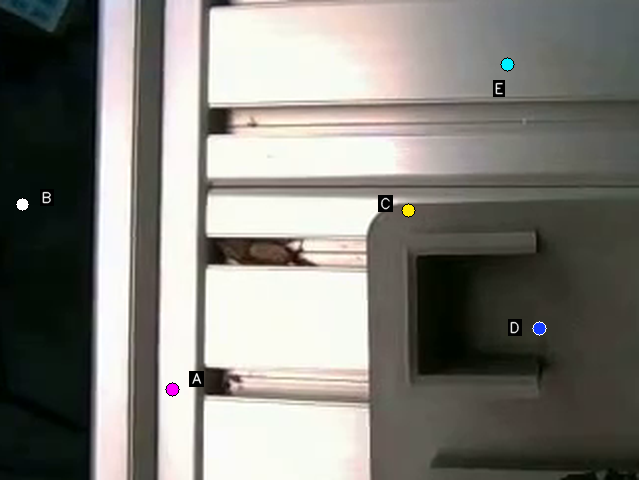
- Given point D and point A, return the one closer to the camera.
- Point D
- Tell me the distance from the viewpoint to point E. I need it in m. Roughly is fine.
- 0.22 meters
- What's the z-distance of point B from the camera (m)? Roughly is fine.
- 1.29 meters
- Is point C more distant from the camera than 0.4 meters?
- No
